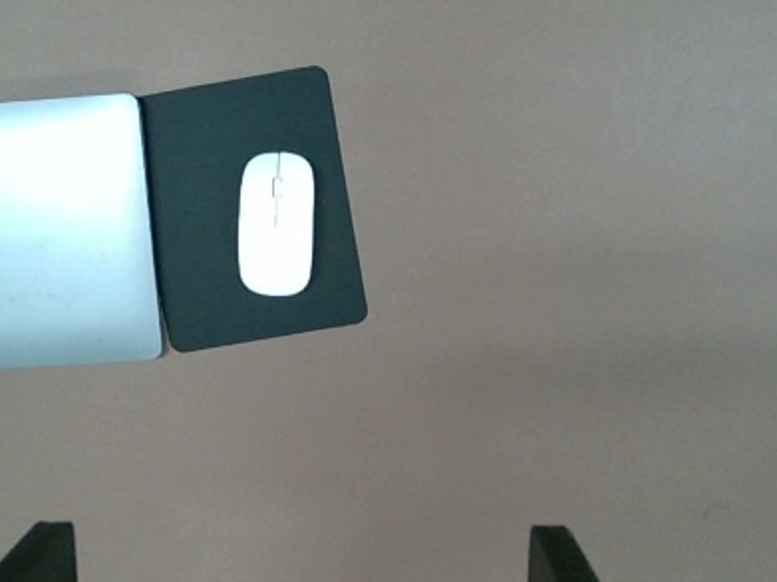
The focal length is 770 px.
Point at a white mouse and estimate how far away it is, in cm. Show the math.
Location: (275, 201)
Edge pixels: (276, 153), (276, 294)
Size in pixels = 294 − 153 = 141 px
Real size ≈ 11.1 cm
Depth = focal length × real size / size in pixels = 770 × 11.1 / 141 = 60.6 cm
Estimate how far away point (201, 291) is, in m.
0.623
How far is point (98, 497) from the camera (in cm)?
64.6
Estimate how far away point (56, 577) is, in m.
0.142
